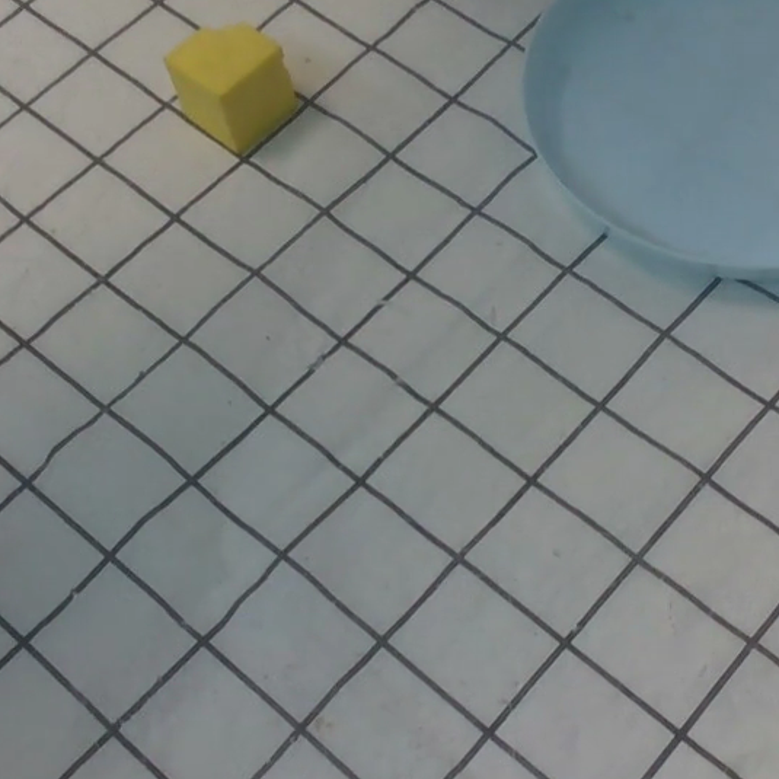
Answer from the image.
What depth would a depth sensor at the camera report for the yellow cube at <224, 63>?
21.4 inches
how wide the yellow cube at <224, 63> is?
2.0 inches
